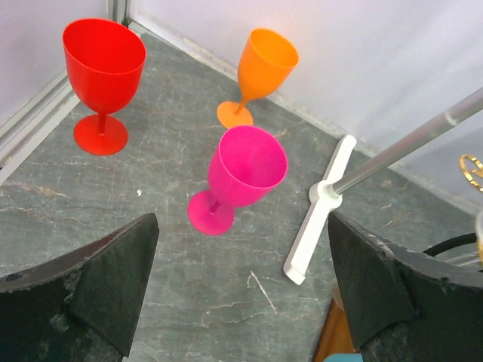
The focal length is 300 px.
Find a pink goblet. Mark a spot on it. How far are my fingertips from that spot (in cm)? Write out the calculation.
Where the fingertips would meet: pixel (241, 218), depth ≈ 14.9 cm
Pink goblet: pixel (249, 165), depth ≈ 39.6 cm
Forward = object depth − fingertip depth = 39.6 − 14.9 = 24.7 cm
Right of the fingertips ≈ 0.7 cm
Down from the fingertips ≈ -3.9 cm
Distance = √(forward² + right² + down²) = √(24.7² + 0.7² + (-3.9)²) = 25.0 cm
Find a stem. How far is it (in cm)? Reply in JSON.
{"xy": [101, 130], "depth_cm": 43.1}
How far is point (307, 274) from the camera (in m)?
0.473
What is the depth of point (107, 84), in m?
0.311
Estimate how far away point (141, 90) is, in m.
0.514
